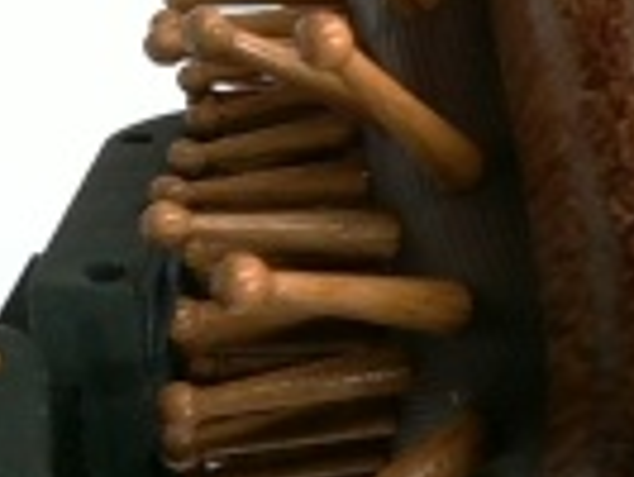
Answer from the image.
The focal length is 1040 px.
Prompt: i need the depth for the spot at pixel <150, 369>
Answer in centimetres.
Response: 8.5 centimetres

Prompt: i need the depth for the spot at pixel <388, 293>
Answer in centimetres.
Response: 7.7 centimetres

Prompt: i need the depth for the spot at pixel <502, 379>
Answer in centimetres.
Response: 7.3 centimetres

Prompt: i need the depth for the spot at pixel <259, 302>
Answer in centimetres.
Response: 7.6 centimetres

